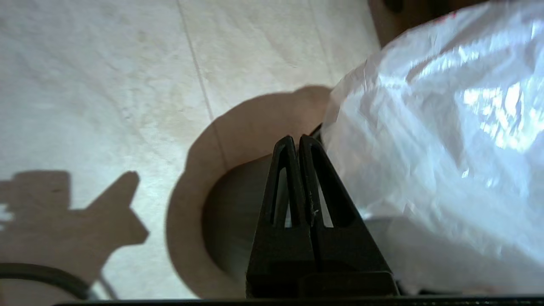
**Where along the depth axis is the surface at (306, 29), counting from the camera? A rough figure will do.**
about 60 centimeters

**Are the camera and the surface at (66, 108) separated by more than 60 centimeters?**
no

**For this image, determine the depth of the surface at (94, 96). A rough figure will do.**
about 38 centimeters

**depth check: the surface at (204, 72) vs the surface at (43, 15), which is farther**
the surface at (204, 72)

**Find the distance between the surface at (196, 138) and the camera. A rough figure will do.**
about 45 centimeters

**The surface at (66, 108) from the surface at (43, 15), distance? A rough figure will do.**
about 12 centimeters

